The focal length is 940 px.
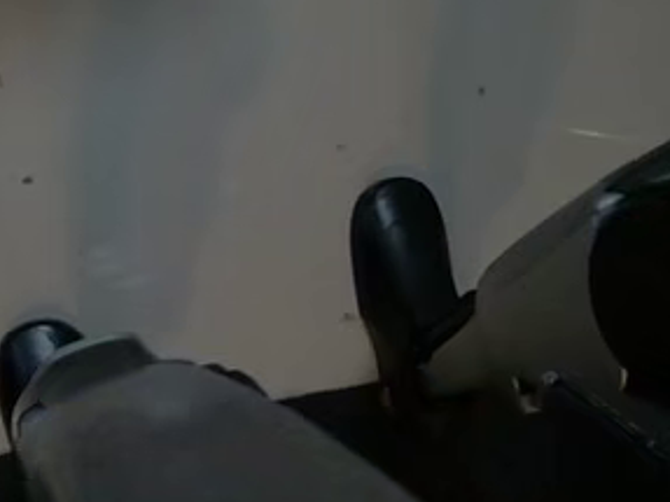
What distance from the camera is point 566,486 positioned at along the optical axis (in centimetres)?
10.5

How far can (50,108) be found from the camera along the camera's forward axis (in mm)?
557

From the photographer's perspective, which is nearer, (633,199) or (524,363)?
(633,199)

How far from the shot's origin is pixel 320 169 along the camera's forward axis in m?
0.616

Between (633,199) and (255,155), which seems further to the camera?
(255,155)

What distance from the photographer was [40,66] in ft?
1.814

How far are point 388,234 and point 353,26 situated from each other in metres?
0.135

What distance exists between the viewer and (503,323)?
1.520 feet

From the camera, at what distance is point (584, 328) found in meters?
0.385

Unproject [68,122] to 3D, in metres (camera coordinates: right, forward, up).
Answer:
(-0.163, 0.561, 0.079)

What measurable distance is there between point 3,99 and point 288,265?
0.208 metres

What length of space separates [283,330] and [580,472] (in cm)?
51.7

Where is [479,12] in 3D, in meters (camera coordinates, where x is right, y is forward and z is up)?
(0.093, 0.646, 0.156)

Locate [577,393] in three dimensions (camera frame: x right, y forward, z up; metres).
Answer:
(0.026, 0.104, -0.015)

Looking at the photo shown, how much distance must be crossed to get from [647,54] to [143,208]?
368 mm

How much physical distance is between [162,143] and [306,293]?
0.136 metres

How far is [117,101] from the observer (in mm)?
570

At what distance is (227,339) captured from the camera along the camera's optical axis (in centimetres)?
60.3

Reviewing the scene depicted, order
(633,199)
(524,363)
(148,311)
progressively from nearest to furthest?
(633,199)
(524,363)
(148,311)

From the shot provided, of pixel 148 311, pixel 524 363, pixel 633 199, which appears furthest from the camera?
pixel 148 311

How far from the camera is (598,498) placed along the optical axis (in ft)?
0.322

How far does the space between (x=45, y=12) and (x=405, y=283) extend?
27.8 centimetres
